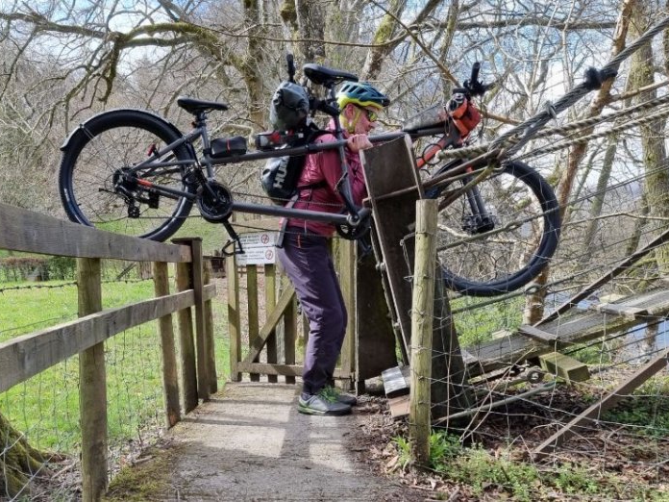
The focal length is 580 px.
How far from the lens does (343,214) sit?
161 inches

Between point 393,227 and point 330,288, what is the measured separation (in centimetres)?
78

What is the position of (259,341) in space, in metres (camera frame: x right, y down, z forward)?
(-0.75, 0.91, 5.73)

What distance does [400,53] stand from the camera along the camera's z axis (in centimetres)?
982

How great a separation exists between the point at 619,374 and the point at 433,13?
19.7 feet

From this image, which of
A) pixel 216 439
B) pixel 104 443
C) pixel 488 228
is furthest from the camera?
pixel 488 228

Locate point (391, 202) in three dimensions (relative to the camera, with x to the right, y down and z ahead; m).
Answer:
(0.37, -0.31, 3.72)

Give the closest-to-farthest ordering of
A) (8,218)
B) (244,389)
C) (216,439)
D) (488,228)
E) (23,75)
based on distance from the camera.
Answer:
(8,218) → (216,439) → (488,228) → (244,389) → (23,75)

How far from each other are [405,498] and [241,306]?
41.2 feet

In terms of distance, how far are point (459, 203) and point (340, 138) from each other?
4.23 m

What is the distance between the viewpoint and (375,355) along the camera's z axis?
491cm

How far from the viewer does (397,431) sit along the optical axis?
372cm

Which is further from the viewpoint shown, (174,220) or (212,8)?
(212,8)

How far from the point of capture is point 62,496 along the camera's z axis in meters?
3.29

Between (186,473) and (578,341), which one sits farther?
(578,341)

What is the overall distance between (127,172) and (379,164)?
5.43ft

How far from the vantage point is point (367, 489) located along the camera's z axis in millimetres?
2990

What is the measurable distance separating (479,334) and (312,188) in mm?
5010

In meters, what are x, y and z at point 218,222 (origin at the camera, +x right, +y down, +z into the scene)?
(-0.81, -0.20, 4.03)

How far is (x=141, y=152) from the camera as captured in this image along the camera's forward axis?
16.2 ft

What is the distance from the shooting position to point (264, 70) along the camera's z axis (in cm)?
954

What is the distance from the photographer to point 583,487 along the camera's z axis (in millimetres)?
3068

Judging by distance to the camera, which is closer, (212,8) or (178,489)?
(178,489)
